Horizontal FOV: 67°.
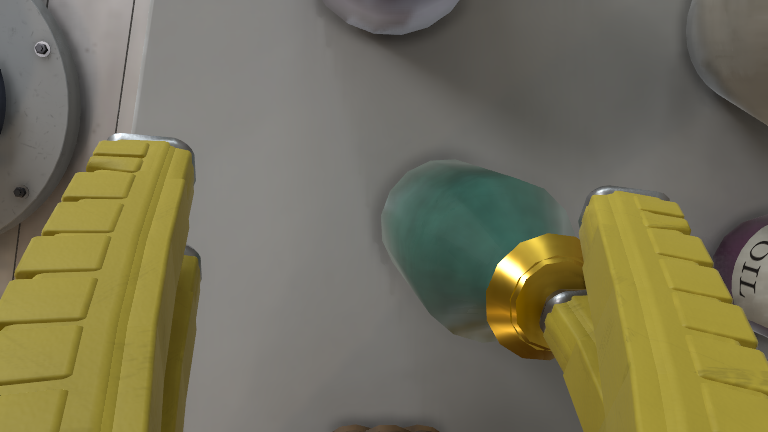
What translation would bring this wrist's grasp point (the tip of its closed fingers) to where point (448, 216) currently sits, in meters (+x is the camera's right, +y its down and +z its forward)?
(0.021, -0.007, 0.045)

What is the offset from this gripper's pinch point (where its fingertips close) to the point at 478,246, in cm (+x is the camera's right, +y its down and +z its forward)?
(2.9, 0.2, 3.3)

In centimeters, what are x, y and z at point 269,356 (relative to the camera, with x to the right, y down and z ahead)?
(-5.6, 6.8, 28.2)

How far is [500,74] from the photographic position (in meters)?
0.272

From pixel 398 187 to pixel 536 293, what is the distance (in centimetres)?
10.9

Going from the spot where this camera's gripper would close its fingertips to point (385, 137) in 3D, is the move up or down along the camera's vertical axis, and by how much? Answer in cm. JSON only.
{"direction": "up", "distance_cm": 4.4}

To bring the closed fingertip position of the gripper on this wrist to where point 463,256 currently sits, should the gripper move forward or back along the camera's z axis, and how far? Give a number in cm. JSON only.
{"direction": "forward", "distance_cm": 3.6}

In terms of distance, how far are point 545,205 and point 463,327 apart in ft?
0.162

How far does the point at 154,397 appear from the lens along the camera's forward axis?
7.7 centimetres

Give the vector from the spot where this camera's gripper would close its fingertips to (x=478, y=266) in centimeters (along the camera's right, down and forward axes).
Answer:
(2.9, 0.8, 3.2)

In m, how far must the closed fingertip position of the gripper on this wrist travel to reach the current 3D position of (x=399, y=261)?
0.081

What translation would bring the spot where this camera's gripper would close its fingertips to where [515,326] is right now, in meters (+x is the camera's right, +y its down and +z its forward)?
(0.036, 0.023, 0.012)

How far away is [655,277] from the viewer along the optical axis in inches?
4.24

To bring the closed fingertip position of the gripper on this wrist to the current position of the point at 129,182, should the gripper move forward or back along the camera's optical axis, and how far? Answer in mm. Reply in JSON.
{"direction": "back", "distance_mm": 33}

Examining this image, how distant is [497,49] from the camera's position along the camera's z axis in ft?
0.889

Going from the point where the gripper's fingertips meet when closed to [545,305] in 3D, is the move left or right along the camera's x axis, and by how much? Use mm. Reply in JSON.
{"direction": "right", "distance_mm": 42}

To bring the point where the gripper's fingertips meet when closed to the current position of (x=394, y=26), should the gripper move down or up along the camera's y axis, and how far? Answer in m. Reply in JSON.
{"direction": "up", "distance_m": 0.087}

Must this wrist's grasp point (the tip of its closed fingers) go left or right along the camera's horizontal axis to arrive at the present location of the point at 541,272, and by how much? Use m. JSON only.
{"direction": "right", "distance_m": 0.042}

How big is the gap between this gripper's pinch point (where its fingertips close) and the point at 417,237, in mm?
55

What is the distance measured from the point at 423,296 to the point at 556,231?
4.9 cm
